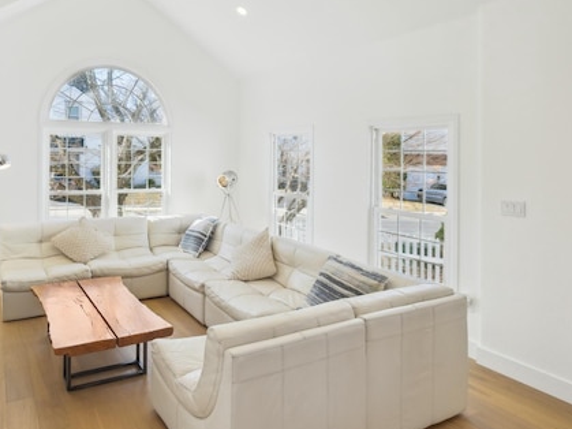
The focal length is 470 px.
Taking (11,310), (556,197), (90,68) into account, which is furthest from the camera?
(90,68)

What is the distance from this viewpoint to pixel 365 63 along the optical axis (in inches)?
199

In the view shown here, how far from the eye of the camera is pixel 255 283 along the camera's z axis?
4431 millimetres

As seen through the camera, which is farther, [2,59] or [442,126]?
[2,59]

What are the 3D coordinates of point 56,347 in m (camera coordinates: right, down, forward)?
(-1.41, 0.82, 2.73)

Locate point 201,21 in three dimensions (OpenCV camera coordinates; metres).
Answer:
(-1.14, -2.55, 6.32)

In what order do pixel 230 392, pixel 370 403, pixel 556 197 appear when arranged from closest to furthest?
1. pixel 230 392
2. pixel 370 403
3. pixel 556 197

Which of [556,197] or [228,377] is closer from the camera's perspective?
[228,377]

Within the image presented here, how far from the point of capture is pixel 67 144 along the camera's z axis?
614cm

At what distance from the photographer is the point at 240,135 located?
7434 mm

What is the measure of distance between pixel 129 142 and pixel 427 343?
17.0 feet

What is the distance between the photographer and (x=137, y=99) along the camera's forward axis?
663 centimetres

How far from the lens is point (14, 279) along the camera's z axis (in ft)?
14.1

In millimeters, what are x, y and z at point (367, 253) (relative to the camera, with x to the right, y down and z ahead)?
(828, 408, 5018)

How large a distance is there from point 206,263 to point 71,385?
7.48 ft

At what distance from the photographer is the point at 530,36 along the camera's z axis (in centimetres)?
354

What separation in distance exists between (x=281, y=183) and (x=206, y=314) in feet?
8.88

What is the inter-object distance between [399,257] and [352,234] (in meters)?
0.61

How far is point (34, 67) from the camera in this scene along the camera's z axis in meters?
5.76

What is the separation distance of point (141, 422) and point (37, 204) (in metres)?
4.12

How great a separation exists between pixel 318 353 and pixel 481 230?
2209 mm

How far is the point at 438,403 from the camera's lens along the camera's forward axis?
2.85 metres
